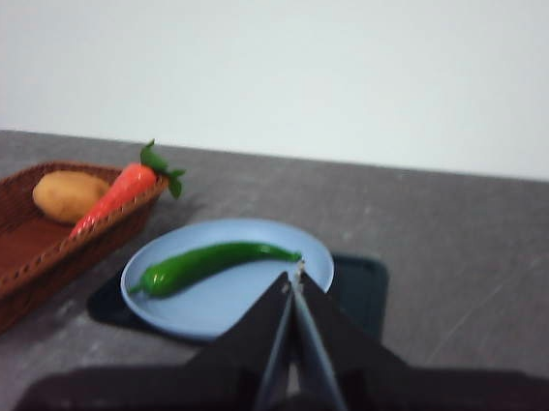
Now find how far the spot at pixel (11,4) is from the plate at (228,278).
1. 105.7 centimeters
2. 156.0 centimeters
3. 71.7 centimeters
3
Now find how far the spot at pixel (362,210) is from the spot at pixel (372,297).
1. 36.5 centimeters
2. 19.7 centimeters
2
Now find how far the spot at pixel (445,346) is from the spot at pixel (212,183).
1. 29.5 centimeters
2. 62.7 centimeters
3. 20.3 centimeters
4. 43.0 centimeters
4
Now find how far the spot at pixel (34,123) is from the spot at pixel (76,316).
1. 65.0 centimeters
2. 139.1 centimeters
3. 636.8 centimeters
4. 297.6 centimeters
1
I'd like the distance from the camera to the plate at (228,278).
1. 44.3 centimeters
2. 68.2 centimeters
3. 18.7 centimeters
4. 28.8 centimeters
1
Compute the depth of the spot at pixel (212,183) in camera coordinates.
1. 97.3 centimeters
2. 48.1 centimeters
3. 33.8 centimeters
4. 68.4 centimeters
4
